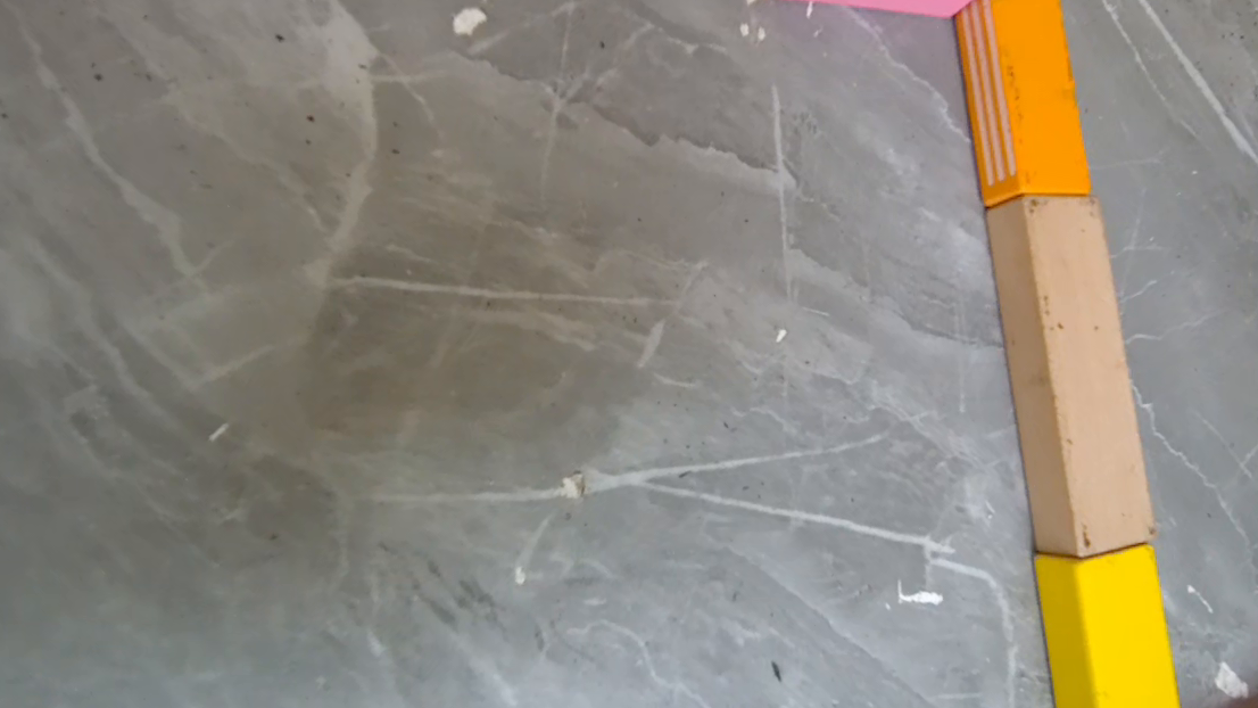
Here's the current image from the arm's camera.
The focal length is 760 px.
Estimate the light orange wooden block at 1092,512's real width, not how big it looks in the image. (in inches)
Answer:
1.2 inches
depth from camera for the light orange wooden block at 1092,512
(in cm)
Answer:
19.6 centimetres
